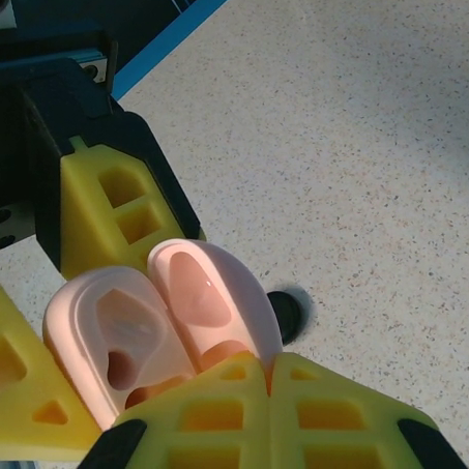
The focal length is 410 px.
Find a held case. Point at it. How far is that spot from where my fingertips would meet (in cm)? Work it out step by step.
Where the fingertips would meet: pixel (270, 375), depth ≈ 9.3 cm
Held case: pixel (222, 298), depth ≈ 8.8 cm
Ahead = object depth - fingertip depth = 8.8 - 9.3 = -0.5 cm
Right of the fingertips ≈ -1.1 cm
Down from the fingertips ≈ -1.9 cm
Total distance = √(ahead² + right² + down²) = √((-0.5)² + (-1.1)² + (-1.9)²) = 2.3 cm
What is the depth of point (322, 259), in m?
0.382
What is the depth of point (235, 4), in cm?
61.1
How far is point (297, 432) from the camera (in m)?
0.060
